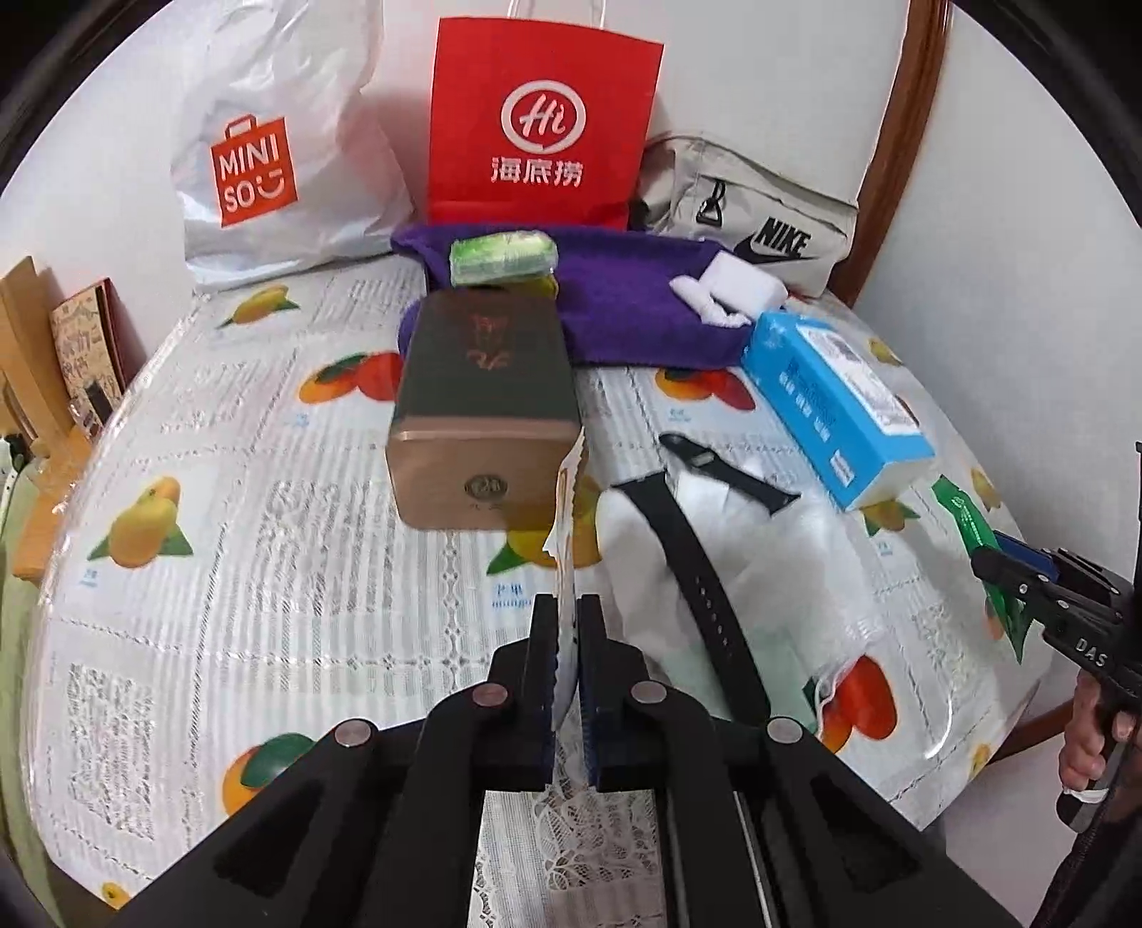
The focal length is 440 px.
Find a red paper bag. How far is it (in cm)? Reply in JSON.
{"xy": [543, 122], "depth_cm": 32.3}
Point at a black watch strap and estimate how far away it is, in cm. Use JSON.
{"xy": [684, 564], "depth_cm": 18.9}
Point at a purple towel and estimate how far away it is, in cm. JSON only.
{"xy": [627, 300], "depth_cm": 37.1}
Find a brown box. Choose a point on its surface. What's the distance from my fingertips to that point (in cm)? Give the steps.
Where the fingertips would meet: pixel (563, 610), depth ≈ 13.1 cm
Brown box: pixel (485, 413), depth ≈ 16.6 cm
Ahead = object depth - fingertip depth = 16.6 - 13.1 = 3.5 cm
Right of the fingertips ≈ -3.0 cm
Down from the fingertips ≈ -6.7 cm
Straight-line distance = sqrt(ahead^2 + right^2 + down^2) = sqrt(3.5^2 + (-3.0)^2 + (-6.7)^2) = 8.1 cm
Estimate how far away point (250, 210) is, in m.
0.25
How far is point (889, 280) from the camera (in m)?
0.56
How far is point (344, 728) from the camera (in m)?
0.06
